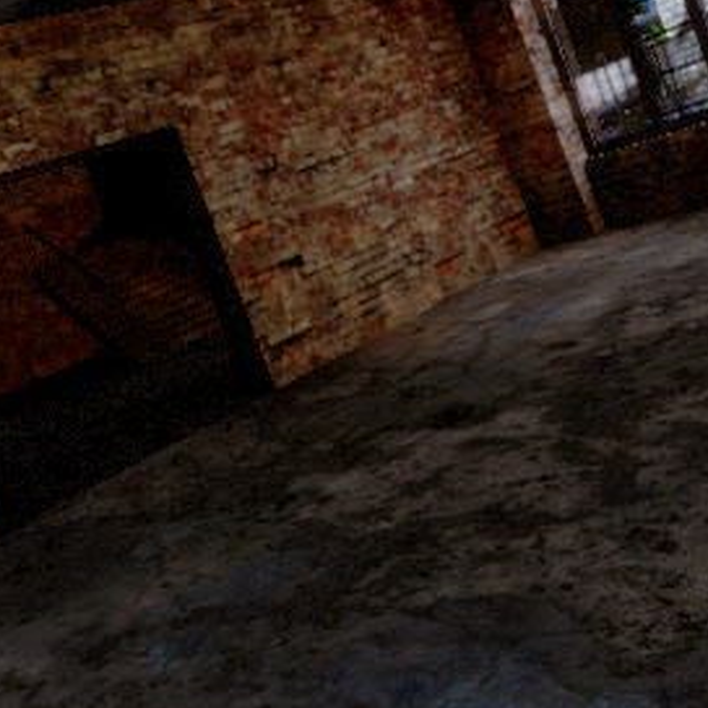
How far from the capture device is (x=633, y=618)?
2.39m

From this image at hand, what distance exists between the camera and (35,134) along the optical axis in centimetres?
537

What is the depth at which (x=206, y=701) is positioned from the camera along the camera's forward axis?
8.41 feet

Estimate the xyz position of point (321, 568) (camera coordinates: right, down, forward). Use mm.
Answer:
(-151, 781, 3212)

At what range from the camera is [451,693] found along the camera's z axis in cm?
229

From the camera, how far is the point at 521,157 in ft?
28.0

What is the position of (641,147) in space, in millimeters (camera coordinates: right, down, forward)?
(2471, -1892, 7958)

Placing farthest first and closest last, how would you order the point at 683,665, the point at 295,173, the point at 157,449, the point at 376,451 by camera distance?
the point at 295,173 > the point at 157,449 > the point at 376,451 > the point at 683,665

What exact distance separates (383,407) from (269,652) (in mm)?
2444

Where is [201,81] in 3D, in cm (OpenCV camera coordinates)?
(-122, -216, 632)

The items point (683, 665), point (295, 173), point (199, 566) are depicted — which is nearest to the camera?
point (683, 665)

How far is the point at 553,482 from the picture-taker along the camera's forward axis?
131 inches

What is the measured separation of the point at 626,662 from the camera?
2.22 meters

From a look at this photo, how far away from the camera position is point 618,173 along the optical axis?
8.20 m

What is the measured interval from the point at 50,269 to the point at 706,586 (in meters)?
11.9

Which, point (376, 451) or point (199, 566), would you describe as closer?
point (199, 566)

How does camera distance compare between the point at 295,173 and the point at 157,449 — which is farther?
the point at 295,173

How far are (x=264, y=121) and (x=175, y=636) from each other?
185 inches

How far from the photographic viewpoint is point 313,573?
125 inches

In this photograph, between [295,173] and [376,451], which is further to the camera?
[295,173]

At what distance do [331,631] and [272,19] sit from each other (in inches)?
219

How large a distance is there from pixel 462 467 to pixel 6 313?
1209 centimetres

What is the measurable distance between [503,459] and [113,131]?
12.3ft
